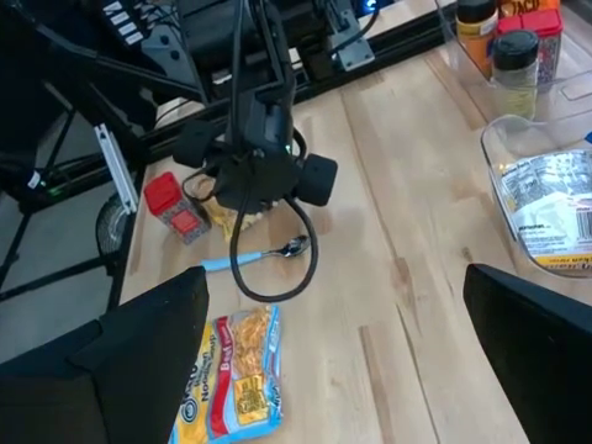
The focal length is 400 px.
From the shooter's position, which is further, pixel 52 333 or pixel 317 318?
pixel 52 333

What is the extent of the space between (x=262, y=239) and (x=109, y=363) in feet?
1.522

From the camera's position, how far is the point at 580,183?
348 millimetres

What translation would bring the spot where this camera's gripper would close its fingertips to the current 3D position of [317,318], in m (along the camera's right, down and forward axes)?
(0.009, 0.085, 0.320)

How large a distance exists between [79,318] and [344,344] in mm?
1753

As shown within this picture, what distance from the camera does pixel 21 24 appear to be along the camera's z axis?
536 mm

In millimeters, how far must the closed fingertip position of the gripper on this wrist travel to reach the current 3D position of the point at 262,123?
238

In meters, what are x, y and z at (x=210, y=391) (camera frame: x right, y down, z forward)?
(-0.081, 0.161, 0.385)

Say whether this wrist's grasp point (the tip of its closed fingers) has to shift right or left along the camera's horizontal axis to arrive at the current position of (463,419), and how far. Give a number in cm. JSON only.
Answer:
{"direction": "right", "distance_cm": 12.3}

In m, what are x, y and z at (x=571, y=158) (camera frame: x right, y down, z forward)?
(0.256, -0.059, 0.361)

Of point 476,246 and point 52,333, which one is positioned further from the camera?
point 52,333

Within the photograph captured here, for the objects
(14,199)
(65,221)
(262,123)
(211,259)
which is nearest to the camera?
(262,123)

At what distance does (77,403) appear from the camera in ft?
0.185

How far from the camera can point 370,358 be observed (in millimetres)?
384

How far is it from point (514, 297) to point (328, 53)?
60.4 centimetres

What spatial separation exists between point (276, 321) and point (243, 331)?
0.127 ft

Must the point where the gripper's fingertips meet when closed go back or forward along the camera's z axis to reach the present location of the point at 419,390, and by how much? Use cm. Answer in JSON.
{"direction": "forward", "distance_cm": 24.1}

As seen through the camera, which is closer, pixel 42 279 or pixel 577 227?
pixel 577 227

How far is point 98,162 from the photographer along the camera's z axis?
2.589ft

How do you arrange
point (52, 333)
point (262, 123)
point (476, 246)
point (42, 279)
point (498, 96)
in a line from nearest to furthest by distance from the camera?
1. point (262, 123)
2. point (476, 246)
3. point (498, 96)
4. point (52, 333)
5. point (42, 279)

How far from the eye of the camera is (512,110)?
452 millimetres

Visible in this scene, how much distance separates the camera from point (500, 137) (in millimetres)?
473

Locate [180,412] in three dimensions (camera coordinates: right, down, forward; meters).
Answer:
(-0.111, 0.184, 0.391)

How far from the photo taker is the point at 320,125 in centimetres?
62.0

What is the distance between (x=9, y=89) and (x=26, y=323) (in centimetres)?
173.8

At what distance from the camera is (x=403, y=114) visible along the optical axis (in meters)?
0.562

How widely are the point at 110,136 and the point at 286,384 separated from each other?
19.89 inches
